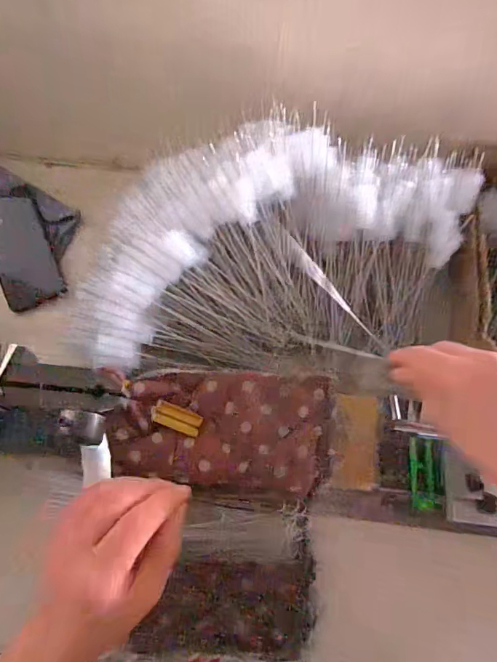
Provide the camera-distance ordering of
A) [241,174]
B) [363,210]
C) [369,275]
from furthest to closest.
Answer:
[369,275] > [363,210] > [241,174]

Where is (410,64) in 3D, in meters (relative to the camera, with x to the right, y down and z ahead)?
(0.197, -0.324, 0.586)

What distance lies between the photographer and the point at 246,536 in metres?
0.42

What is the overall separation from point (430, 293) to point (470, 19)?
30.8 centimetres

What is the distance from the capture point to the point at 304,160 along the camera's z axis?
1.482 feet

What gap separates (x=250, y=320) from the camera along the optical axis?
0.50 meters

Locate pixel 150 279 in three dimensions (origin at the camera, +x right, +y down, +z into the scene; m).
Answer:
(-0.100, -0.050, 0.439)

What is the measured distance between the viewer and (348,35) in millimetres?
564

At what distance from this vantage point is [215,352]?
19.47 inches

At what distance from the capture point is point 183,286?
0.46 m

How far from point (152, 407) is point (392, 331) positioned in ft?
0.97

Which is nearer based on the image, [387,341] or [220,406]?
[220,406]

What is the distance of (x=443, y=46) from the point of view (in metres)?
0.57

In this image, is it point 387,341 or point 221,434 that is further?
point 387,341

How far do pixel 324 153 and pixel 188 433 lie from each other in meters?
0.31

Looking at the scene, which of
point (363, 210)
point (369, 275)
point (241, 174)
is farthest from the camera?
point (369, 275)

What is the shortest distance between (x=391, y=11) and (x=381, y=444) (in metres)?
0.49

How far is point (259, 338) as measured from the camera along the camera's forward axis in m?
0.50

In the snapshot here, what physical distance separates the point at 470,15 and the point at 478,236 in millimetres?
247

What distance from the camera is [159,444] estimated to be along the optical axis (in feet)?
1.41

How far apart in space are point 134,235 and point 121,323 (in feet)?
0.29

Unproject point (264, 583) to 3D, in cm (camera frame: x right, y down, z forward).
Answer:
(1.6, 25.8, 41.0)

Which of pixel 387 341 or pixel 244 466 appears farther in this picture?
pixel 387 341
